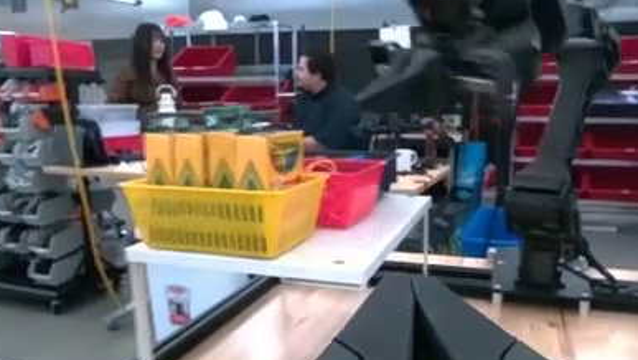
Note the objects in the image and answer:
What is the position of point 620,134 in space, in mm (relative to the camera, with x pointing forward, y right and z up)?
(3538, 2084, 316)

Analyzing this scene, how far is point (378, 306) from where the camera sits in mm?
87

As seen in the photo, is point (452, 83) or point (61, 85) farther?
point (61, 85)

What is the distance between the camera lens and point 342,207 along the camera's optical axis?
1.721 ft

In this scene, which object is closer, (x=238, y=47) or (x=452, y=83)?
(x=452, y=83)

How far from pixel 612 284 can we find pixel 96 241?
2631mm

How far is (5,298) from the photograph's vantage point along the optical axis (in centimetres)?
300.6

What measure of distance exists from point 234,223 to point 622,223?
3757 millimetres

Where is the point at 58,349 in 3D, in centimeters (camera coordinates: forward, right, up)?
(237.4, -113.0, -73.8)

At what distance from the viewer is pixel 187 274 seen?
200.6 centimetres

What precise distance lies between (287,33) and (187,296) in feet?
10.079

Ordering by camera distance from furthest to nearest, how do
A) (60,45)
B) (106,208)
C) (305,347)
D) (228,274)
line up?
(106,208) → (60,45) → (228,274) → (305,347)

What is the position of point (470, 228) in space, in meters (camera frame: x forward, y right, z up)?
(1.977, 0.576, -0.184)

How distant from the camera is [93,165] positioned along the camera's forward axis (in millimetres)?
2586

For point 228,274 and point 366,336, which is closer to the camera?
point 366,336

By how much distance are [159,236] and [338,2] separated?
4514 millimetres

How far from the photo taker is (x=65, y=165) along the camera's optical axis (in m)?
2.628

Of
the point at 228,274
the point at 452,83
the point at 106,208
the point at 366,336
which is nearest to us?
the point at 366,336

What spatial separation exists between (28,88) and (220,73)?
189.8 centimetres

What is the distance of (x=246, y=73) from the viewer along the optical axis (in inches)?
173.95

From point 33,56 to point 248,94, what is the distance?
5.870 ft

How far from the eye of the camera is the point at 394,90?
47.3 cm

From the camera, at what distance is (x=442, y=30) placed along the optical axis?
1.599 ft
